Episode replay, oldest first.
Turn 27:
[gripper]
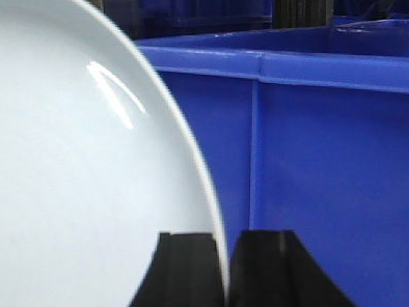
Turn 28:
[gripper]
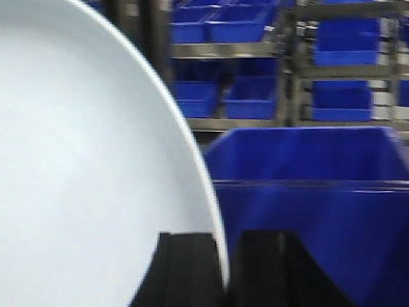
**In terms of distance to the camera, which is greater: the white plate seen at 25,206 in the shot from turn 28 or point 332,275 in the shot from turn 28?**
point 332,275 in the shot from turn 28

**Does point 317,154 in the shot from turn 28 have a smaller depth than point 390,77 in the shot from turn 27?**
no

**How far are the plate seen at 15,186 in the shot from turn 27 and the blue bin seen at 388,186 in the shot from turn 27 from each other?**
19.2 centimeters

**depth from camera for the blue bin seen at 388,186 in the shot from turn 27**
27.0 centimeters

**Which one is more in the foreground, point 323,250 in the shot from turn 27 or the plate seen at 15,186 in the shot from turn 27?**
the plate seen at 15,186 in the shot from turn 27

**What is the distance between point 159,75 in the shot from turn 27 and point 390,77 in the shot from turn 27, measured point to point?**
14.8 centimeters

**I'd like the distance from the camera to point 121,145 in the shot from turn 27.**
14.5 centimeters

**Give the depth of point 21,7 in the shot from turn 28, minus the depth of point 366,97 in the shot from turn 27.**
-10.4 centimeters

